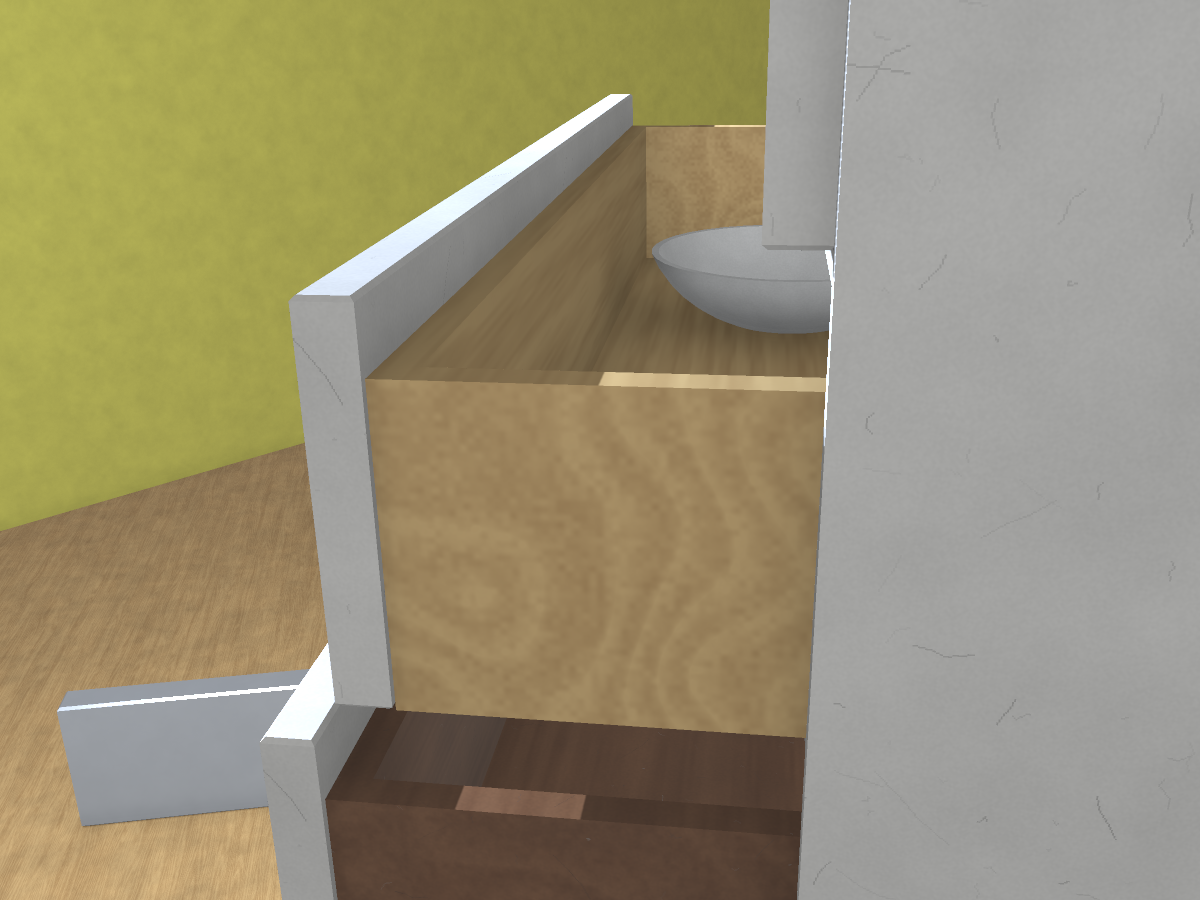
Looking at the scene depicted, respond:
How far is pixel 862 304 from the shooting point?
0.603 ft

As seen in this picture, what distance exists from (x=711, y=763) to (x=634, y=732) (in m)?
0.03

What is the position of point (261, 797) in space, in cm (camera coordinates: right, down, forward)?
(-53.2, 54.7, 183.8)

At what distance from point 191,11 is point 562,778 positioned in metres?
2.90

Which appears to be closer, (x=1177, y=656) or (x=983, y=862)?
(x=1177, y=656)

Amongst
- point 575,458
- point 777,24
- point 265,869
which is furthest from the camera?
point 265,869

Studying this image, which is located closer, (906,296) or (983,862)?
(906,296)

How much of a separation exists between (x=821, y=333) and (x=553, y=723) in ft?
0.65

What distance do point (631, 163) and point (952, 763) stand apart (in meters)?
0.38

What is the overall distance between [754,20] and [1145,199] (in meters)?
4.34

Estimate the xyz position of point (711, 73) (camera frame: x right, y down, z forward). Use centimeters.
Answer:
(39.4, -133.0, 412.9)

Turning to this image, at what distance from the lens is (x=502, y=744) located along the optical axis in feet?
1.25

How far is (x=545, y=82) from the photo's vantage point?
3630 mm

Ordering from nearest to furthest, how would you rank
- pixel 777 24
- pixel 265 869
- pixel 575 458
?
pixel 777 24 < pixel 575 458 < pixel 265 869

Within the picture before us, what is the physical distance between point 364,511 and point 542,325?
130 millimetres

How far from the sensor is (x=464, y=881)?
0.25 m

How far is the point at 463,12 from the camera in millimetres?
3361

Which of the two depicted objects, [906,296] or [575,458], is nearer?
[906,296]

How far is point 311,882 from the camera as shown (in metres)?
0.26

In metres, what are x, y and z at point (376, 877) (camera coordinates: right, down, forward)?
(-0.049, 0.093, 0.255)

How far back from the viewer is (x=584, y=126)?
1.507 feet

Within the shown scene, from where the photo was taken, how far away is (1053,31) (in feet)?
0.54

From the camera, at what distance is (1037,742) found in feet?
0.68
